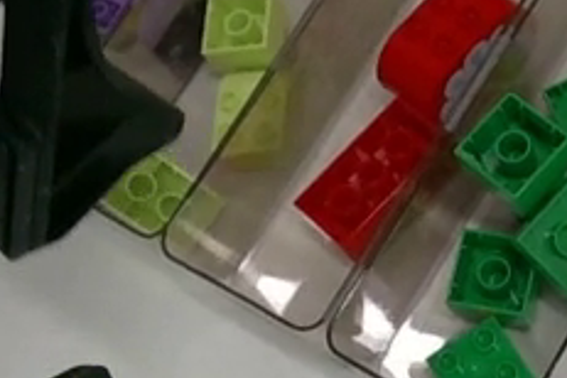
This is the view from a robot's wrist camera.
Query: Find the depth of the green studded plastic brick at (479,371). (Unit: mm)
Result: 364 millimeters.
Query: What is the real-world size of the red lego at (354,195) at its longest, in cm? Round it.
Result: 6 centimeters.
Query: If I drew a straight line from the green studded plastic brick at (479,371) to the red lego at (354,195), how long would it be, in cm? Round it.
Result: 9 centimeters.
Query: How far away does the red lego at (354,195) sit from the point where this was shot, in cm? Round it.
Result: 39 centimeters.
